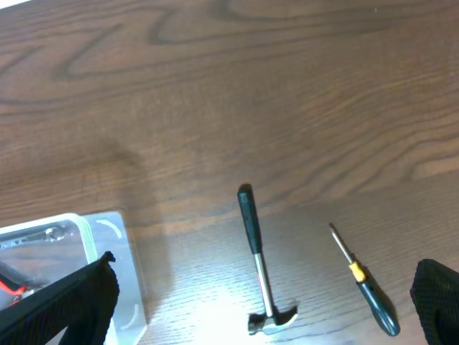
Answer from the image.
With the camera looking straight north, which compass direction, west or east, leads from the metal rod near <263, 279> toward the screwdriver near <372, 292>?
east
Splitting the image with a vertical line between the screwdriver near <372, 292> and the metal rod near <263, 279>, is the screwdriver near <372, 292> in the right or left part?
right
